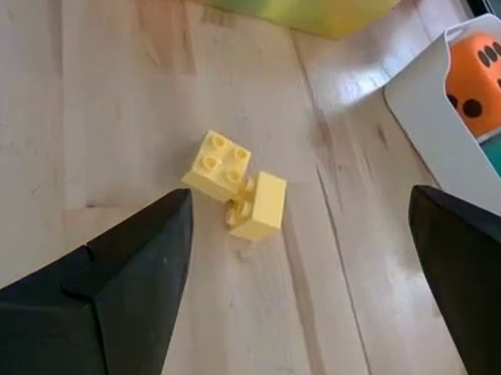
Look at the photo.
Question: From the camera's view, which side of the orange die @ [489, 94] faces away from the pale yellow block @ [218, 168], left or right, so a sideways reach there won't hit the pale yellow block @ [218, 168]?
Answer: right

Question: If the robot must leave behind whichever item appears nearer the bottom of the photo, which of the orange die @ [489, 94] or the pale yellow block @ [218, 168] does it take?
Answer: the orange die

Question: To line up the gripper with the orange die @ [489, 94], which way, right or left, should the gripper be moved in the camera's view?
Answer: right

Question: In a top-to-bottom list of what's in the photo, would the pale yellow block @ [218, 168] be placed ahead of the orange die @ [489, 94]?
Answer: no

